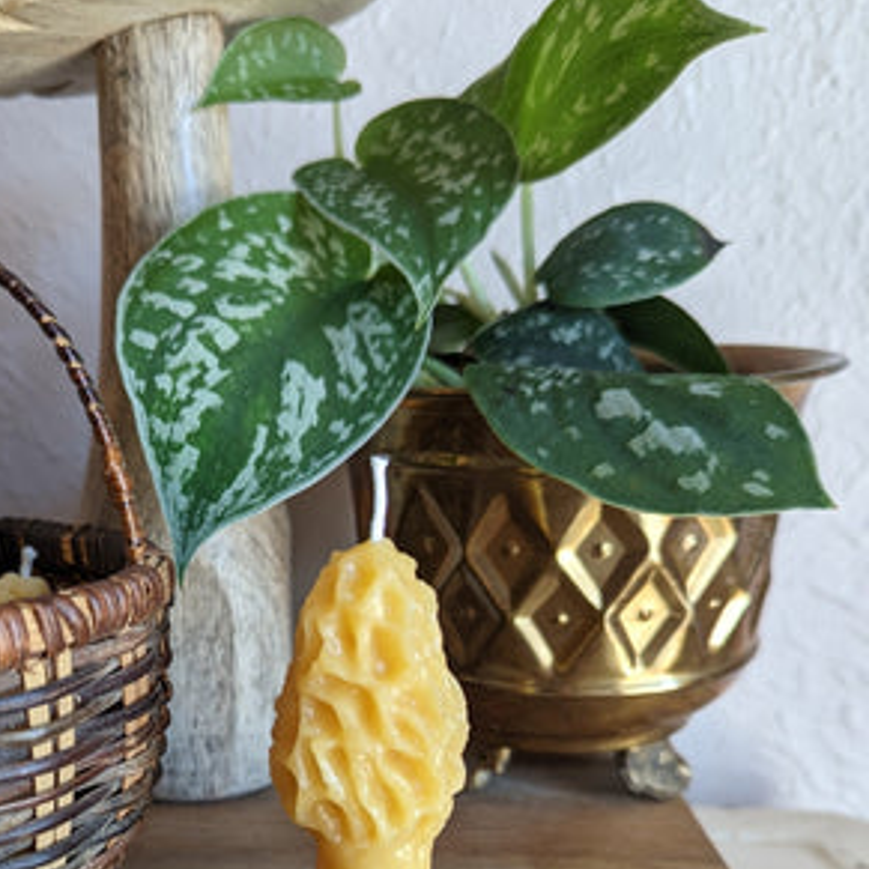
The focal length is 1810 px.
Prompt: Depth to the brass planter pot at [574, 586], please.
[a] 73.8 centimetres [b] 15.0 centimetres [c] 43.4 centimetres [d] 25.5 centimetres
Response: [c] 43.4 centimetres

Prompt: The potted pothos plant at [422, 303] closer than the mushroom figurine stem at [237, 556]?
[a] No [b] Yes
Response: [b] Yes

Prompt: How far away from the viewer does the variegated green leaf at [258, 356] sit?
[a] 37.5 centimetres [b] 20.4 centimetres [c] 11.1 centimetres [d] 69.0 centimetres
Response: [a] 37.5 centimetres

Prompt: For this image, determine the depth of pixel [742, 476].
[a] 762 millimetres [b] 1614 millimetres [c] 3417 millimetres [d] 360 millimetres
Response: [d] 360 millimetres

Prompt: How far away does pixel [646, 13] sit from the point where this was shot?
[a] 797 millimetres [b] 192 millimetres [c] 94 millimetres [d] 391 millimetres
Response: [d] 391 millimetres

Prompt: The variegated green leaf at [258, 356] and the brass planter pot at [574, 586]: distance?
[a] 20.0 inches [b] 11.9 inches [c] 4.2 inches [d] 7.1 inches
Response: [c] 4.2 inches

